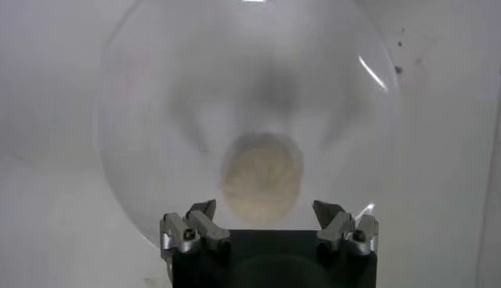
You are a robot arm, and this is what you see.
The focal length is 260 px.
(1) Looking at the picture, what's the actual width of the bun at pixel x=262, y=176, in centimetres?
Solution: 8.8 cm
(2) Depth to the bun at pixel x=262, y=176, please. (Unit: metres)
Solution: 0.283 m
